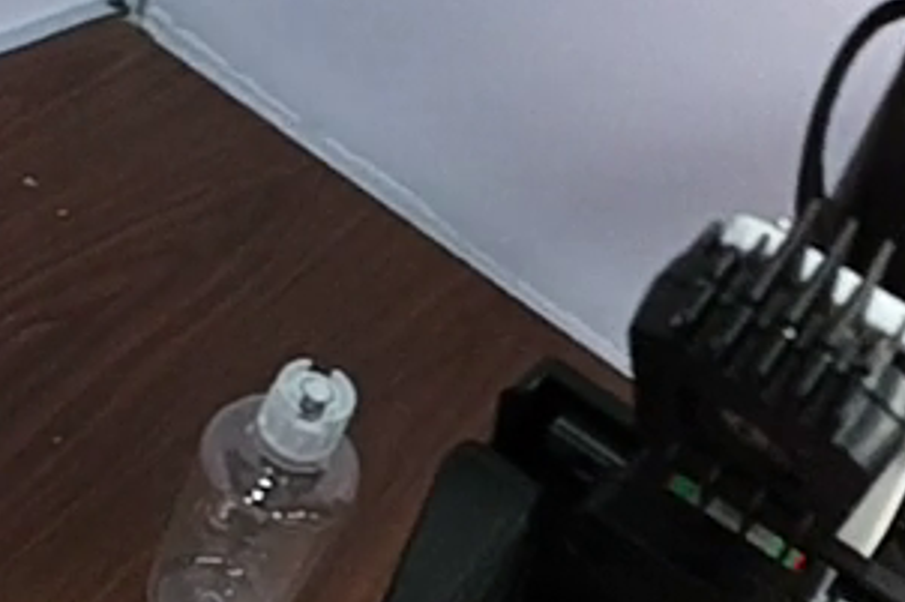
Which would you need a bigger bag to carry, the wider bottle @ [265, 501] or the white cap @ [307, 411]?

the wider bottle

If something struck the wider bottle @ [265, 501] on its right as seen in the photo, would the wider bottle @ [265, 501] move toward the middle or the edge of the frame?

the edge

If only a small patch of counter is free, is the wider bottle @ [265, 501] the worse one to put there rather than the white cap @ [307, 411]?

yes

